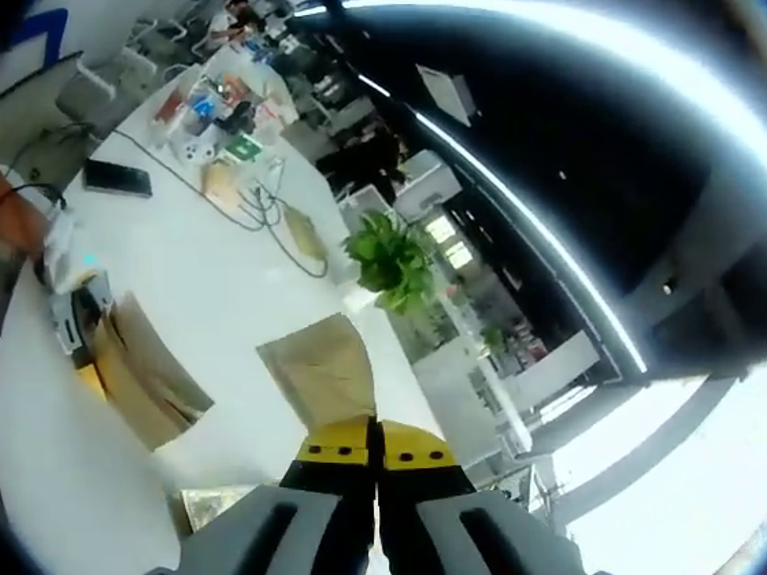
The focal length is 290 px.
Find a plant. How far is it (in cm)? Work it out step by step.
Pixel: (391, 256)
Endpoints: (368, 211), (409, 308)
Apparent size = √((409 − 368)² + (308 − 211)²) = 105 px
Real size ≈ 33.2 cm
Depth = focal length × real size ÷ apparent size = 290 × 33.2 ÷ 105 = 91.7 cm
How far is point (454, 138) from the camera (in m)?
4.403
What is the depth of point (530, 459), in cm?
200.9
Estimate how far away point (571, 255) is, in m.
3.430
